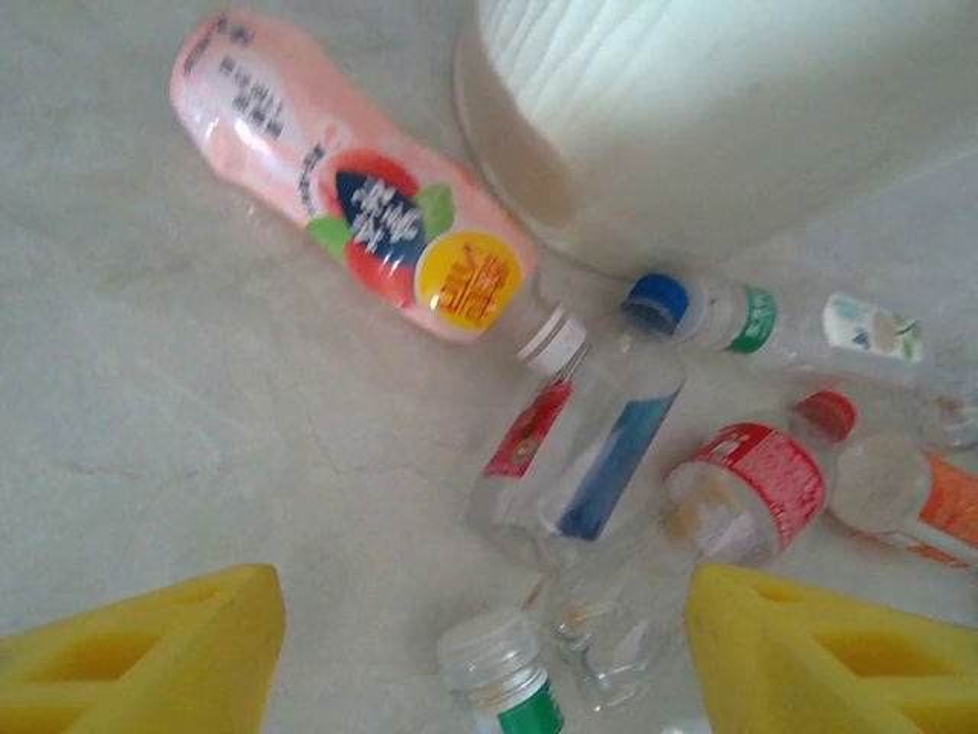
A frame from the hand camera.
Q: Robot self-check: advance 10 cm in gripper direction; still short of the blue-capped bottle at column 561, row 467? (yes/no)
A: Yes.
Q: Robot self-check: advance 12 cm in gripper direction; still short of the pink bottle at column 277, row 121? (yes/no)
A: Yes.
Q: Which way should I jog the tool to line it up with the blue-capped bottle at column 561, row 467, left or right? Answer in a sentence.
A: The side of the gripper that the blue-capped bottle at column 561, row 467 is on is the right.
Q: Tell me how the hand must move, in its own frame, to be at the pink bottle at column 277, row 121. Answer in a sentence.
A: In the end effector's own frame, reaching the pink bottle at column 277, row 121 takes a move of 8.2 cm left, 5.6 cm up and 19.3 cm forward.
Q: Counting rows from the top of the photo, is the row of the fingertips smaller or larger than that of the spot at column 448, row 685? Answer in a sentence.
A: The row number is smaller for the fingertips.
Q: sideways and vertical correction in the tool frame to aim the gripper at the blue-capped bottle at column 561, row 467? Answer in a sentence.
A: The alignment correction needed for the blue-capped bottle at column 561, row 467 in the gripper's frame is 3.5 cm right and 8.1 cm down.
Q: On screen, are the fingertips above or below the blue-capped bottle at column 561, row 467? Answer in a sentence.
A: The fingertips appear below the blue-capped bottle at column 561, row 467 in the image.
